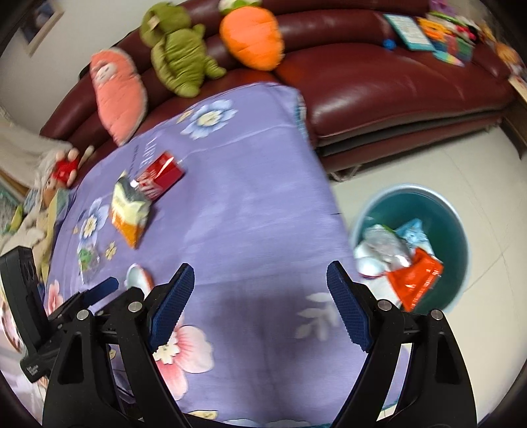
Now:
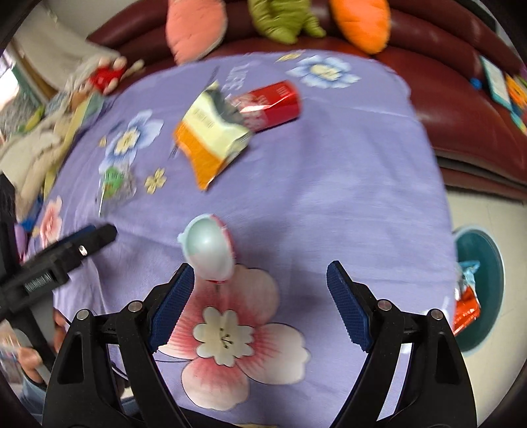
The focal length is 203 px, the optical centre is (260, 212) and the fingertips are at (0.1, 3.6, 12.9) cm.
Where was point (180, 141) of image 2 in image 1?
[114, 220]
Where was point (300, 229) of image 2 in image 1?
[188, 257]
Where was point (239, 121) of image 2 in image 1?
[139, 196]
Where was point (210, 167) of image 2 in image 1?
[132, 233]
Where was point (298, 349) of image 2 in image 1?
[204, 342]
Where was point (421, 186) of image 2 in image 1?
[284, 185]
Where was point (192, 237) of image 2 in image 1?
[131, 281]
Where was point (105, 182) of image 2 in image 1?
[80, 260]
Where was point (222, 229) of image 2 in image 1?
[141, 271]
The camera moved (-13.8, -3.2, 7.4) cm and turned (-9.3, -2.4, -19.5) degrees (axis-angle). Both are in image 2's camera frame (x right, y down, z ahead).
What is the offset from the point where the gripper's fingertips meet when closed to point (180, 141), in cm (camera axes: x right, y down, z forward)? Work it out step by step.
In image 1: (114, 220)
Lens distortion: too large to triangulate
Estimated depth ≈ 23.1 cm
Right of the camera ≈ -10.1 cm
Down from the camera ≈ -9.0 cm
Offset = (right, down, depth) − fingertips = (-10.1, -9.0, 23.1) − (0.1, 3.6, 12.9) = (-10.2, -12.6, 10.2) cm
If I closed now, would that point be between the fingertips? no
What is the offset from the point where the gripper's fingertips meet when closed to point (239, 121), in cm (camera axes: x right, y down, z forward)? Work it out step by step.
In image 1: (139, 196)
Lens distortion: too large to triangulate
Estimated depth ≈ 21.5 cm
Right of the camera ≈ -2.3 cm
Down from the camera ≈ -10.4 cm
Offset = (right, down, depth) − fingertips = (-2.3, -10.4, 21.5) − (0.1, 3.6, 12.9) = (-2.4, -14.0, 8.6) cm
If I closed now, would that point be between the fingertips? no
